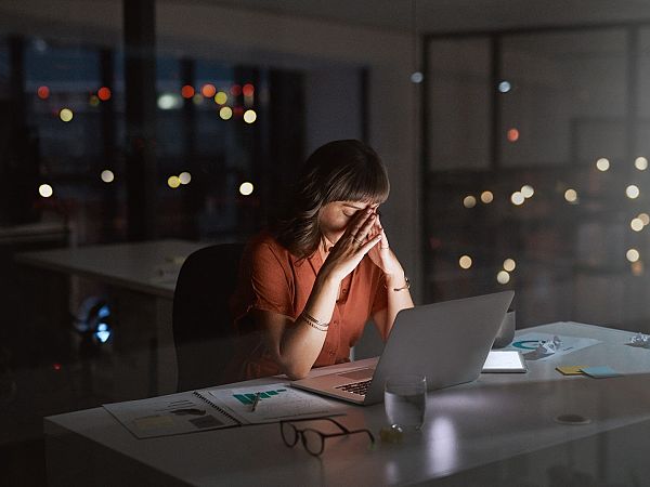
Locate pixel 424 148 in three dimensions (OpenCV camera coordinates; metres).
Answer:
(0.50, -0.48, 4.98)

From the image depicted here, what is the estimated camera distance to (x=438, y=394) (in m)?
1.90

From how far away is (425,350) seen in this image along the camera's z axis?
1.81 metres

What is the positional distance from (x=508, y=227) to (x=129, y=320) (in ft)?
6.75

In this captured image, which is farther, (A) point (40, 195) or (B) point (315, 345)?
(A) point (40, 195)

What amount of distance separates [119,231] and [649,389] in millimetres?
2705

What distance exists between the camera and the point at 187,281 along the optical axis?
95.3 inches

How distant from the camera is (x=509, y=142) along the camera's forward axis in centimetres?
502

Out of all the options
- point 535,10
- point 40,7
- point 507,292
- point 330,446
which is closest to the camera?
point 330,446

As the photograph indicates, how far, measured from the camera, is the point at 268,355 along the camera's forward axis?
2.20 m

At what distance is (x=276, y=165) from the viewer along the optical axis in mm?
4462

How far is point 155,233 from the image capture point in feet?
13.9

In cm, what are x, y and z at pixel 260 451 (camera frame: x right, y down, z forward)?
(-10, 33, 155)

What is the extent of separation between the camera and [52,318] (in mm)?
4145

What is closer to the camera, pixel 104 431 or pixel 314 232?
pixel 104 431

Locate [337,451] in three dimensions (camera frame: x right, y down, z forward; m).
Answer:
(0.02, 0.33, 1.54)

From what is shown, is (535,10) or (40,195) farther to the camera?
(535,10)

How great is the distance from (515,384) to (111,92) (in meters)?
2.61

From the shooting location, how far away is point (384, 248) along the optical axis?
229 cm

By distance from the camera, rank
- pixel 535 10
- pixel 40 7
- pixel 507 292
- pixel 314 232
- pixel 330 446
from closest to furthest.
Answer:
pixel 330 446 < pixel 507 292 < pixel 314 232 < pixel 40 7 < pixel 535 10

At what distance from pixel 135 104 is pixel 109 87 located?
0.13 m

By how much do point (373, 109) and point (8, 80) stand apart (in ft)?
5.78

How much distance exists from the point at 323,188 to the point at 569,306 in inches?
126
